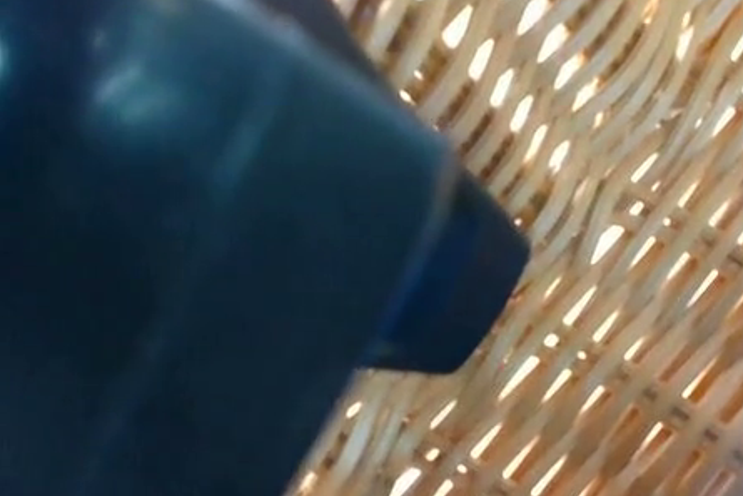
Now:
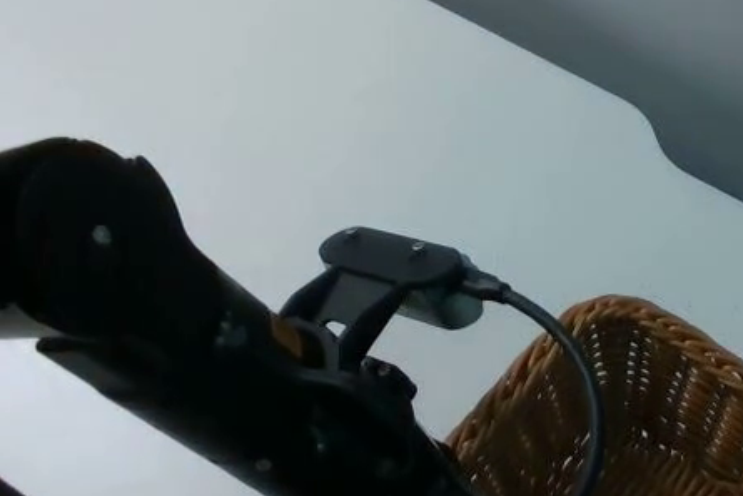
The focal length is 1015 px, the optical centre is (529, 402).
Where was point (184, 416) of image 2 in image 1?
moved
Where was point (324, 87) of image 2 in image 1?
out of view
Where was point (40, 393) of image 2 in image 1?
out of view
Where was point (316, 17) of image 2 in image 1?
out of view
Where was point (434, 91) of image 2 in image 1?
out of view
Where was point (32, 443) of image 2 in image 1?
out of view
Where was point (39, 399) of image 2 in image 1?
out of view
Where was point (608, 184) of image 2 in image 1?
out of view
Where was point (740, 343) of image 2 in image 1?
out of view
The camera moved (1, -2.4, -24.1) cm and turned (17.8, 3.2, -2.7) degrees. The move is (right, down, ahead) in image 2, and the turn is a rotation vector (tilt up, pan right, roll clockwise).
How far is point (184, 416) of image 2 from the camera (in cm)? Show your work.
Same point in image 1: it moved, so can't triangulate
Estimated depth ≈ 30.3 cm
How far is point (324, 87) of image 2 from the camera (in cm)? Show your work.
Same point in image 1: out of view, so can't triangulate
Estimated depth ≈ 63.8 cm
